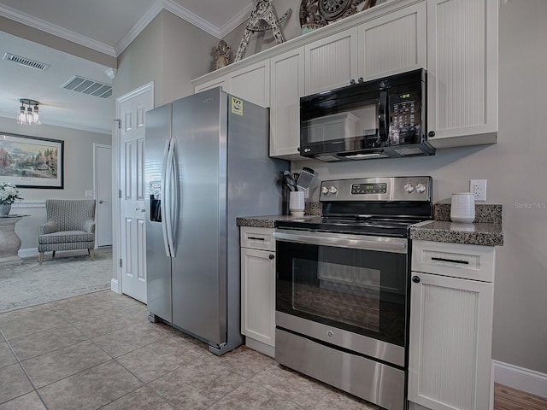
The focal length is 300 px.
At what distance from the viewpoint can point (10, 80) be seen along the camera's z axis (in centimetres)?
395

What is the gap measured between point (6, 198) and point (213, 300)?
15.3ft

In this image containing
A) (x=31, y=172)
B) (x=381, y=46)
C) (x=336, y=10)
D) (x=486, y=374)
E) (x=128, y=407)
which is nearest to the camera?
(x=486, y=374)

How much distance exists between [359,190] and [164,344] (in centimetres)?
181

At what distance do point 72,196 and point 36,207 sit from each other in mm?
632

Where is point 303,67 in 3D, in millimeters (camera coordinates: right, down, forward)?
(223, -1014, 2215)

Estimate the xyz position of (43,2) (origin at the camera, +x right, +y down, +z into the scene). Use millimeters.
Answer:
(-2050, -1799, 2684)

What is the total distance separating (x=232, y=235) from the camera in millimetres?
2090

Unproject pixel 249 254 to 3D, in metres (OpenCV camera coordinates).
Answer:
(-0.16, 0.34, 2.10)

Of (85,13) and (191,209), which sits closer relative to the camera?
(191,209)

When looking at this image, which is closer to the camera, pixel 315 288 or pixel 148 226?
pixel 315 288

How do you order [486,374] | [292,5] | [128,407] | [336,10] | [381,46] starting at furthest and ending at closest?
[292,5] → [336,10] → [381,46] → [128,407] → [486,374]

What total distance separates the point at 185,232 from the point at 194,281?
1.17 feet

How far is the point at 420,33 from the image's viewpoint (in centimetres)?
171

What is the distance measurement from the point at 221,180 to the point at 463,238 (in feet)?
4.57

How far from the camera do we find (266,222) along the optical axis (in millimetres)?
1979

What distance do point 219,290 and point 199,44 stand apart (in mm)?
2555

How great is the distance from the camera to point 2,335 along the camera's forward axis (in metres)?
2.34

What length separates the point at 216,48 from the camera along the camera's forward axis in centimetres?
309

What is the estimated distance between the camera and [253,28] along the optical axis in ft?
9.06

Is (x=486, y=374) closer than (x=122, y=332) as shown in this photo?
Yes

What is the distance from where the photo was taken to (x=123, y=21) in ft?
9.92

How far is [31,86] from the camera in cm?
416
